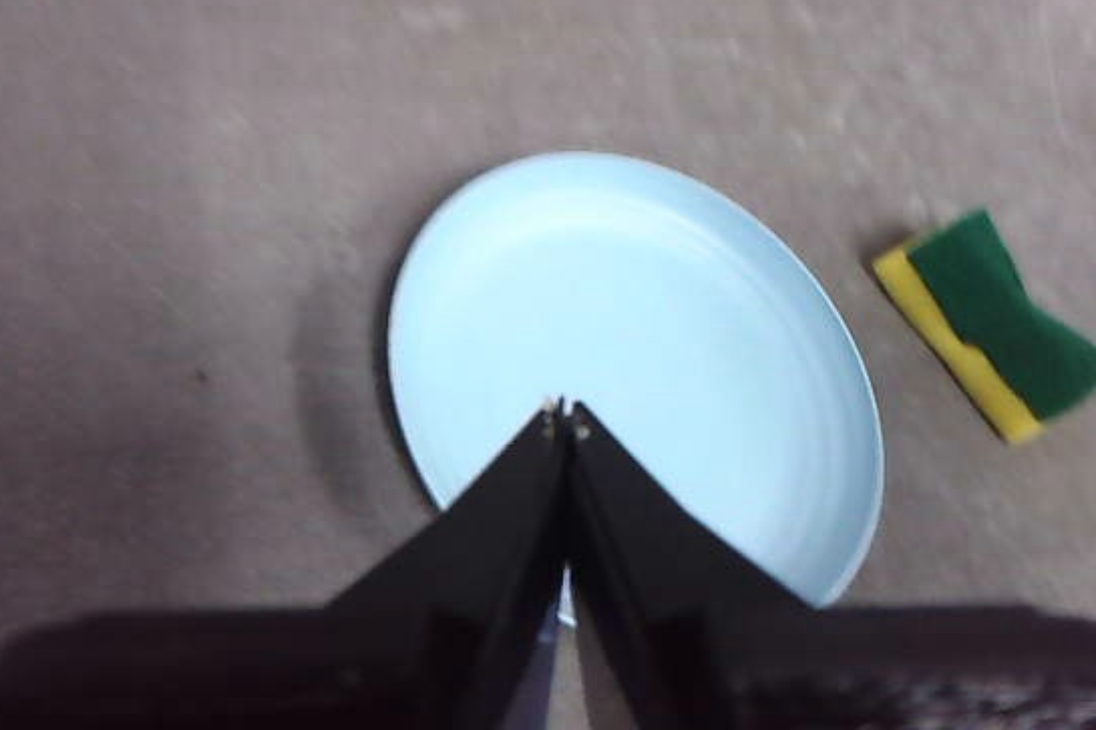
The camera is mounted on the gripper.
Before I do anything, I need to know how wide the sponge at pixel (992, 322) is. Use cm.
The sponge at pixel (992, 322): about 5.0 centimetres.
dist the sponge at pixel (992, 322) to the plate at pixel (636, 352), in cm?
Roughly 18.4 centimetres in a straight line.
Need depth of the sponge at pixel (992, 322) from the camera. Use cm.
Looks like 43.6 centimetres.
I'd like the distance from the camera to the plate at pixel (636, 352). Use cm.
Maybe 37.4 centimetres.
